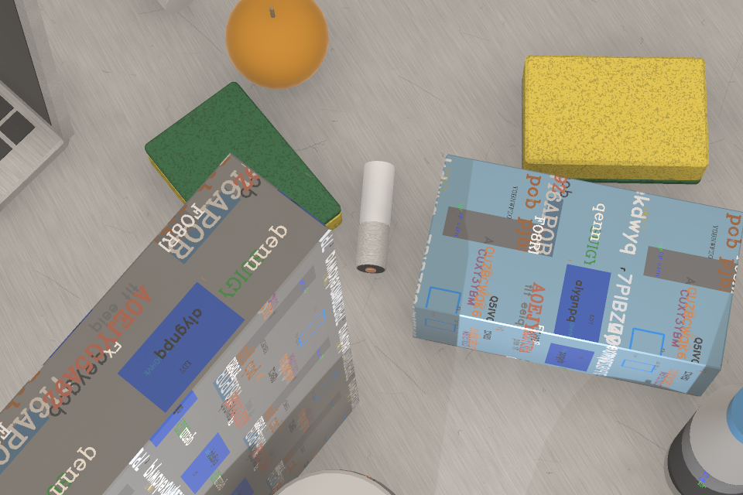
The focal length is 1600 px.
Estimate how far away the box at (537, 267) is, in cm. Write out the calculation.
Physical size: about 16.9 cm
Endpoints: (425, 245), (730, 306)
Apparent size = sqrt((730 - 425)^2 + (306 - 245)^2) = 311 px
Distance from the camera = focal length * physical size / apparent size = 1600 * 16.9 / 311 = 86.9 cm
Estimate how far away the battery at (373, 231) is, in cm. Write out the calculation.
Physical size: about 6.7 cm
Endpoints: (370, 272), (380, 161)
Apparent size = sqrt((380 - 370)^2 + (272 - 161)^2) = 111 px
Distance from the camera = focal length * physical size / apparent size = 1600 * 6.7 / 111 = 96.6 cm
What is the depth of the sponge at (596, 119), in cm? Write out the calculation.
Physical size: about 10.8 cm
Endpoints: (522, 118), (707, 121)
Apparent size = sqrt((707 - 522)^2 + (121 - 118)^2) = 185 px
Distance from the camera = focal length * physical size / apparent size = 1600 * 10.8 / 185 = 93.4 cm
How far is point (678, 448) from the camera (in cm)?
85.5
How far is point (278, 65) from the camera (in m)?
0.940
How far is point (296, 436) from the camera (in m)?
0.831
